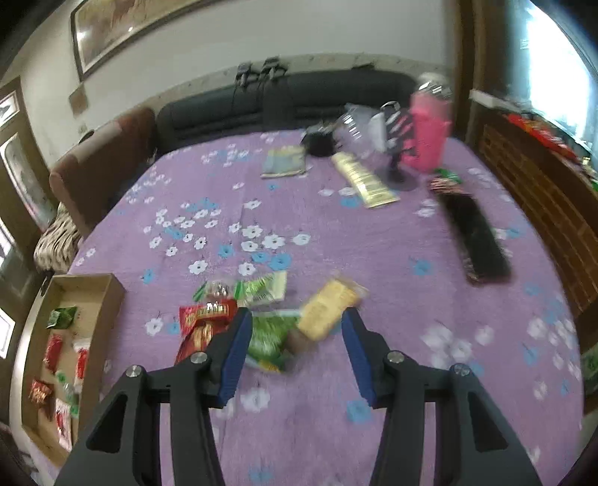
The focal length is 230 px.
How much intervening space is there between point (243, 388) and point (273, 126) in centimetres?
132.5

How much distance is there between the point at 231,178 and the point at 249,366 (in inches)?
13.35

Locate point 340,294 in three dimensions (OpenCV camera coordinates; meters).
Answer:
(0.041, 0.039, 0.215)

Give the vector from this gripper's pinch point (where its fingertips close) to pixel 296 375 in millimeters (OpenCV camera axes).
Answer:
(-2, 67, 46)

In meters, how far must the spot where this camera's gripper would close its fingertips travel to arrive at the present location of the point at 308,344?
0.071

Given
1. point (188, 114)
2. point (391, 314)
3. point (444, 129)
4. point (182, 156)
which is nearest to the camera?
point (391, 314)

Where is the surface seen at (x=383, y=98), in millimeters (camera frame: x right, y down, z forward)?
(498, -898, 1048)

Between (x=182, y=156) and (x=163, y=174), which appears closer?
(x=163, y=174)

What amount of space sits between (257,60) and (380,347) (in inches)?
64.57

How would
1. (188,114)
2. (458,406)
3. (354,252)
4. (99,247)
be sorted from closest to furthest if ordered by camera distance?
(458,406) → (354,252) → (99,247) → (188,114)

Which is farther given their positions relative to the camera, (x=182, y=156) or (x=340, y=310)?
(x=182, y=156)

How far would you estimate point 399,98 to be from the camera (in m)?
1.029

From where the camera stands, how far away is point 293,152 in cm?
43.5

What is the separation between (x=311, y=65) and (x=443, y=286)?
4.983 feet

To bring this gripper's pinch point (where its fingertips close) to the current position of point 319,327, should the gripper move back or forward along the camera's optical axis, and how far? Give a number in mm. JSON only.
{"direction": "forward", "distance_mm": 65}

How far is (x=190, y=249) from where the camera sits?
29.0 centimetres

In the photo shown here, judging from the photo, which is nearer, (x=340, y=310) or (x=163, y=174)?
(x=340, y=310)

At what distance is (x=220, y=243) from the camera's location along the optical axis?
0.289 meters

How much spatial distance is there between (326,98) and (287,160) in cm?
99.0

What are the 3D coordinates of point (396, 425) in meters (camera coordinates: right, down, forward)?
(0.027, 0.047, 0.045)

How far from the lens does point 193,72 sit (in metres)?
1.110

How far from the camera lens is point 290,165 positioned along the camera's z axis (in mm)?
400

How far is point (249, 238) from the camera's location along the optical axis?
0.943 ft

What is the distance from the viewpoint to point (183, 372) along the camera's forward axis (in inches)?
2.49

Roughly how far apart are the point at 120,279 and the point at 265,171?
0.309m

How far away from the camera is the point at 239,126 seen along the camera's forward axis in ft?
3.949

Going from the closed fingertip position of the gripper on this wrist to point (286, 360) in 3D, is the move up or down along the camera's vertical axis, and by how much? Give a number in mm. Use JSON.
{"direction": "down", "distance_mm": 57}
